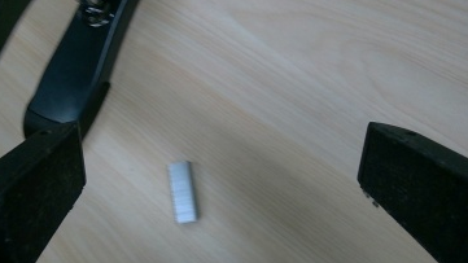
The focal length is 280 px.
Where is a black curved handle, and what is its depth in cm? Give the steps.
Position in the image: (74, 84)
Edge pixels: (65, 33), (114, 58)
Size in pixels = √((114 − 65)² + (58 − 33)²) = 55 px
Physical size ≈ 4.1 cm
Distance = focal length × physical size ÷ size in pixels = 280 × 4.1 ÷ 55 = 20.9 cm
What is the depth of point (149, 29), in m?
0.208
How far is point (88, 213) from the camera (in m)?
0.185
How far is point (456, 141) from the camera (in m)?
0.146
